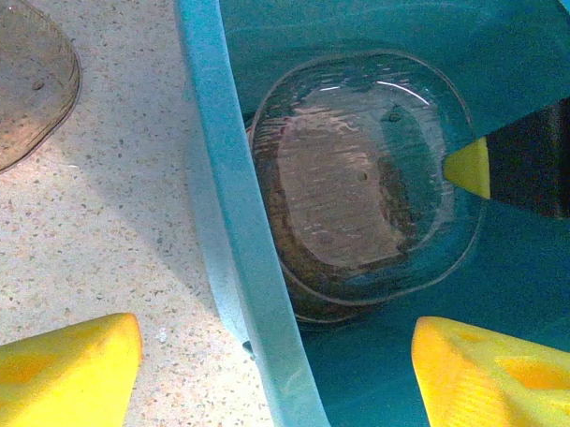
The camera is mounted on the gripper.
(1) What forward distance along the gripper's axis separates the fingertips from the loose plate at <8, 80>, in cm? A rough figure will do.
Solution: About 21 centimetres
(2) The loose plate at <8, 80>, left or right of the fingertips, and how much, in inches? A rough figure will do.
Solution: Left by 8 inches
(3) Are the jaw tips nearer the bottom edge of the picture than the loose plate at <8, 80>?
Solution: Yes
